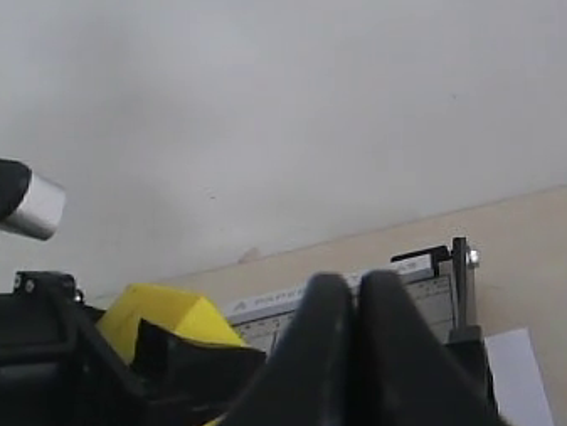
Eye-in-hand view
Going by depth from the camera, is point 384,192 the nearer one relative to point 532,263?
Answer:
no
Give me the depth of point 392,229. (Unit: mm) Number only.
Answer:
705
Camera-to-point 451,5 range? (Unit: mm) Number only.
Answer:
607
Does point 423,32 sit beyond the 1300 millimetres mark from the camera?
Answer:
no
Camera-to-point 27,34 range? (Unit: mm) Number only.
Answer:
675
